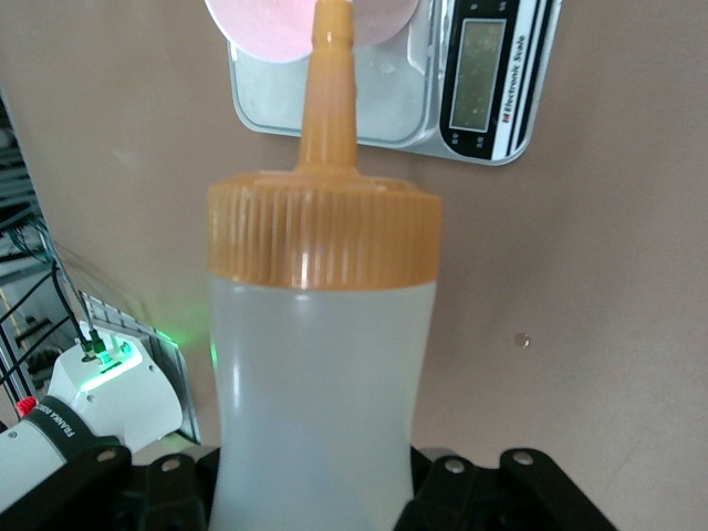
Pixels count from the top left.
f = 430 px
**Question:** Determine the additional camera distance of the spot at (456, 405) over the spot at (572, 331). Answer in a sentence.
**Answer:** The range offset of the spot at (456, 405) beyond the spot at (572, 331) is 7.4 cm.

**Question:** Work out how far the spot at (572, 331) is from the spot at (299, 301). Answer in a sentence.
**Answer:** Going straight from the spot at (572, 331) to the spot at (299, 301) covers 25.4 cm.

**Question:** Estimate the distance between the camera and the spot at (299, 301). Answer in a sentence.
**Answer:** The camera's distance to the spot at (299, 301) comes out to 7.6 cm.

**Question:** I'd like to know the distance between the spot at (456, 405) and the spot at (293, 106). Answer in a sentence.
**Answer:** The distance from the spot at (456, 405) to the spot at (293, 106) is 26.1 cm.

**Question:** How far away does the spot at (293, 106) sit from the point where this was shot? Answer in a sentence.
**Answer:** Relative to the camera, the spot at (293, 106) sits at a depth of 28.0 cm.

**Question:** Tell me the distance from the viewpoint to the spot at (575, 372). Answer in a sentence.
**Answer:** The camera's distance to the spot at (575, 372) comes out to 28.6 cm.

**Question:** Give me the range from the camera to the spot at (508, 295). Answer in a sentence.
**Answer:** The distance from the camera to the spot at (508, 295) is 29.1 cm.

